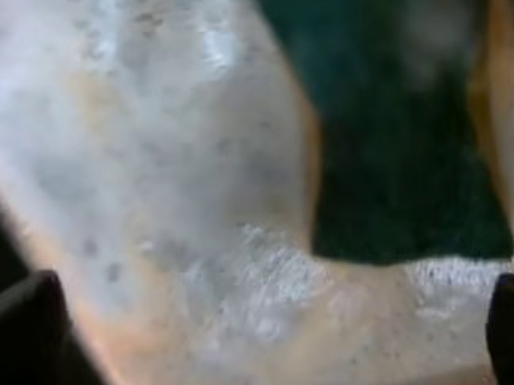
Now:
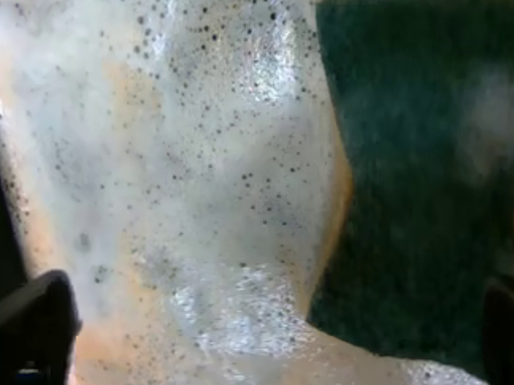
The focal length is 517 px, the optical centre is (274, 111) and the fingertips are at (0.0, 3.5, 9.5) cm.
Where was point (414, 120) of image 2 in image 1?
[355, 48]
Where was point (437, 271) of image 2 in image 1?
[412, 178]
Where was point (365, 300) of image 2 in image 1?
[356, 220]
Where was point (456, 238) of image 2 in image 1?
[420, 144]
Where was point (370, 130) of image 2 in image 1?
[321, 69]
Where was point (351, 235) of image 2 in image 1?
[330, 169]
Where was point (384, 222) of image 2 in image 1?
[355, 148]
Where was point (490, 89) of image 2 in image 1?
[415, 1]
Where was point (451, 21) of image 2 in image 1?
out of view
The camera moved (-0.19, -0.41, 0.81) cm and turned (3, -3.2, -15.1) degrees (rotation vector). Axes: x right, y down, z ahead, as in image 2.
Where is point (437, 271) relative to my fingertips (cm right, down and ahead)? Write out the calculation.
In image 1: (412, 178)
Lens distortion: small
Without the rotation = (412, 178) rotated by (-3, 3.2, 15.1) degrees = (418, 245)
Shift in y = 245 − 271 = -26 px
Pixels from centre = 245 − 111 = 134 px
Depth = (focal length × move down − pixels from centre × move ahead) ÷ shift = (517 × (-0.41) − 134 × 0.81) ÷ (-26) = (-211.97 − 108.54) ÷ (-26) = -320.51 ÷ (-26) = 12.3 cm
Right of the camera = (x − centre x) × depth ÷ focal length = (437 − 274) × 12.3 ÷ 517 = 3.9 cm
Down from the camera = (y − centre y) × depth ÷ focal length = (271 − 111) × 12.3 ÷ 517 = 3.8 cm
From the fingertips = (right, down, depth) − fingertips = (3.9, 3.8, 12.3) − (0.0, 3.5, 9.5) = (3.9, 0.3, 2.8) cm
Is that point where the fingertips would close? no
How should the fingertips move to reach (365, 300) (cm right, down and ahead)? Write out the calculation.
In image 1: (356, 220)
Lens distortion: small
Without the rotation = (356, 220) rotated by (-3, 3.2, 15.1) degrees = (351, 271)
Shift in y = 271 − 300 = -29 px
Pixels from centre = 271 − 111 = 160 px
Depth = (focal length × move down − pixels from centre × move ahead) ÷ shift = (517 × (-0.41) − 160 × 0.81) ÷ (-29) = (-211.97 − 129.6) ÷ (-29) = -341.57 ÷ (-29) = 11.8 cm
Right of the camera = (x − centre x) × depth ÷ focal length = (365 − 274) × 11.8 ÷ 517 = 2.1 cm
Down from the camera = (y − centre y) × depth ÷ focal length = (300 − 111) × 11.8 ÷ 517 = 4.3 cm
From the fingertips = (right, down, depth) − fingertips = (2.1, 4.3, 11.8) − (0.0, 3.5, 9.5) = (2.1, 0.8, 2.3) cm
Is that point where the fingertips would close? no
